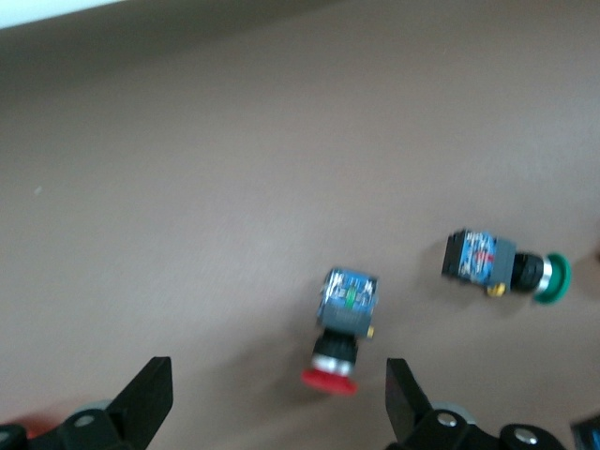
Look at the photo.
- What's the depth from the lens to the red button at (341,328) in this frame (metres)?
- 0.242 meters
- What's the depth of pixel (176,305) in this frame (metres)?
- 0.266 meters
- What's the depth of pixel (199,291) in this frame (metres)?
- 0.269 meters
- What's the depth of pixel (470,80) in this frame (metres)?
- 0.311 meters
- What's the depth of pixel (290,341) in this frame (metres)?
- 0.266 meters
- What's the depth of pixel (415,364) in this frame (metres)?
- 0.269 meters
